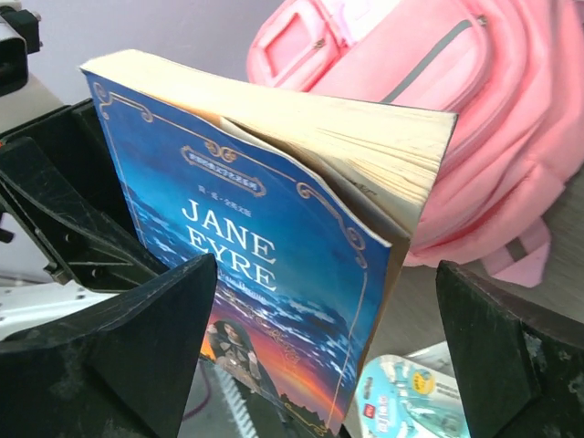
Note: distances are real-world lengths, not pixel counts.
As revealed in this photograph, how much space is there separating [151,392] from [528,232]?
340 mm

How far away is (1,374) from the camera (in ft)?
0.19

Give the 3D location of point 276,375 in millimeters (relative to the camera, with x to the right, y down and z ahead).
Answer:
(-9, 92, 233)

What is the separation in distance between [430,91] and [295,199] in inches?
9.98

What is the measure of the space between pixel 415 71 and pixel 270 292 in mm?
268

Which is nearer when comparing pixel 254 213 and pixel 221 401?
pixel 254 213

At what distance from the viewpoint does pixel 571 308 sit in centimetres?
29.7

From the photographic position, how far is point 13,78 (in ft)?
0.76

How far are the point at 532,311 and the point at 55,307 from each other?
530mm

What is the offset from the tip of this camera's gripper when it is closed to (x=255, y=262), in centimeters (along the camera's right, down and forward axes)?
(-2.7, 0.1, 2.3)

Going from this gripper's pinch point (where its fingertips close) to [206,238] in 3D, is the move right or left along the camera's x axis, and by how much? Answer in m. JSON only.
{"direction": "left", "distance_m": 0.051}

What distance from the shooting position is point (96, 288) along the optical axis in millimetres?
262

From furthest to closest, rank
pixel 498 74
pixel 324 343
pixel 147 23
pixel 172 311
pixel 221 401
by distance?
pixel 147 23, pixel 221 401, pixel 498 74, pixel 324 343, pixel 172 311

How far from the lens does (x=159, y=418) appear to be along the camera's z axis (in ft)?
0.35

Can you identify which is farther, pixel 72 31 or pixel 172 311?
pixel 72 31

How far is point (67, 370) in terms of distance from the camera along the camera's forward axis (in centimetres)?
7.0

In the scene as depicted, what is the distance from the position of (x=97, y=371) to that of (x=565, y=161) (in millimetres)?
352

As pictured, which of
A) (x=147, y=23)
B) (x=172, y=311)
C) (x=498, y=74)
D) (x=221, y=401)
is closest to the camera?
(x=172, y=311)

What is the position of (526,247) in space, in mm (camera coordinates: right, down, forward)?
(208, 26, 329)

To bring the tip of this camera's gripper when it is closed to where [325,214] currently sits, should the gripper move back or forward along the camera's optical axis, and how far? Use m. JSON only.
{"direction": "back", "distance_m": 0.020}

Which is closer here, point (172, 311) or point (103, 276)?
point (172, 311)

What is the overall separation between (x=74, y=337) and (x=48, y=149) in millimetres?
201

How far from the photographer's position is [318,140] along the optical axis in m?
0.12

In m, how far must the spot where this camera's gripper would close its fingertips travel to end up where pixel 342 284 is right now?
0.01

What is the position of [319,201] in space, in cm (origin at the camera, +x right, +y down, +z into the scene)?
(0.9, -0.6, 12.7)

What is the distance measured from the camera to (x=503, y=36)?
0.31 meters

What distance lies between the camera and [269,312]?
0.19 m
